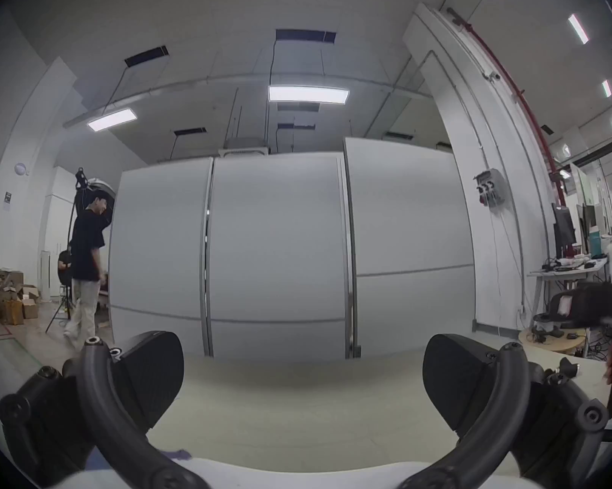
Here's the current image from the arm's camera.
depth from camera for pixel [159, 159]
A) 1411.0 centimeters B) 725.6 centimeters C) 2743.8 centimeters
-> B
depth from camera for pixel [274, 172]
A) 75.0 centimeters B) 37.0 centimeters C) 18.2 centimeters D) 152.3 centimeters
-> D
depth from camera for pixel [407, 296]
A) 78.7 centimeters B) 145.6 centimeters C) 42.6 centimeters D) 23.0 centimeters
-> B
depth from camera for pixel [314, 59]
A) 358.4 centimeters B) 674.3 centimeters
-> A
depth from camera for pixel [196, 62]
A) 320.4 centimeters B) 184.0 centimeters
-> A
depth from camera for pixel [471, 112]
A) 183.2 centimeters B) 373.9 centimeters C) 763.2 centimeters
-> A
